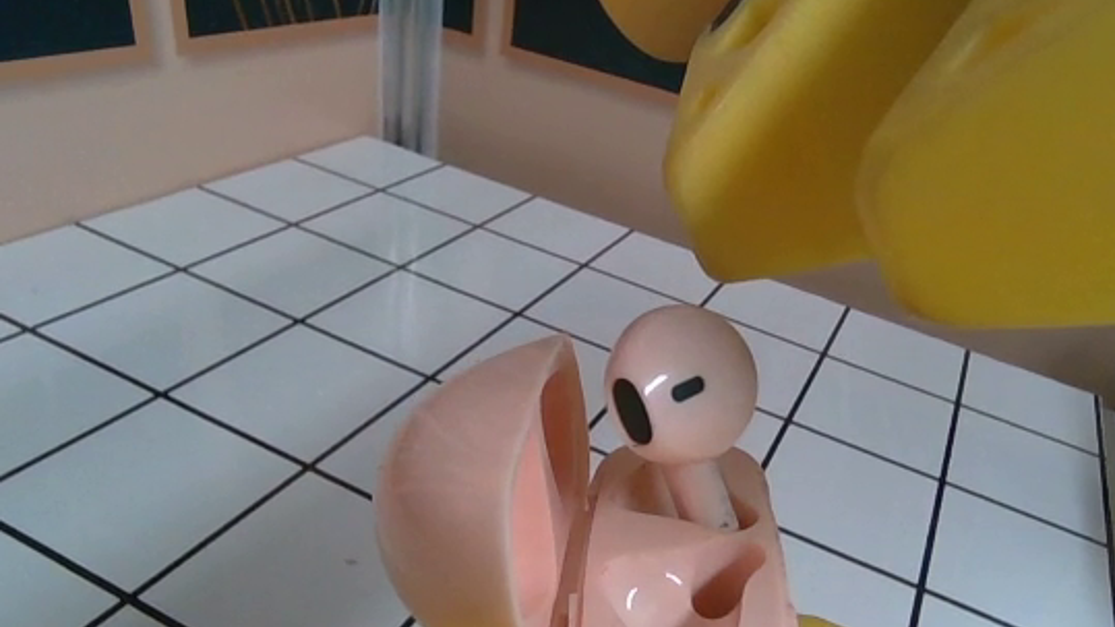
Would a gripper moving from the lid to the earbud near <683, 377> need to go rightward in the frame?
=> Yes
Suppose someone mistakenly exchanged the positions of the earbud near <683, 377> and the lid. Would the lid end up on the left or right of the earbud near <683, 377> from this camera's view?
=> Right
